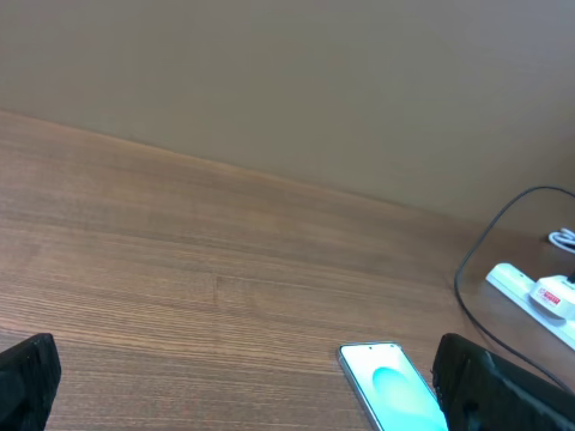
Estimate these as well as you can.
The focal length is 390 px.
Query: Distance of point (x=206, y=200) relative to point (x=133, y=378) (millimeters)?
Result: 276
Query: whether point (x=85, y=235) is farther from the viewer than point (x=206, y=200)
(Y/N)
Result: N
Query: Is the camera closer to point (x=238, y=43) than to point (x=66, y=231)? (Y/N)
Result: N
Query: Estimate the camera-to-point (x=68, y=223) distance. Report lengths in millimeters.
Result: 366
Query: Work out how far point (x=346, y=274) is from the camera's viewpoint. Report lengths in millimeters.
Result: 468
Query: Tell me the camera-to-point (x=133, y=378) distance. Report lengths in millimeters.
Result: 257
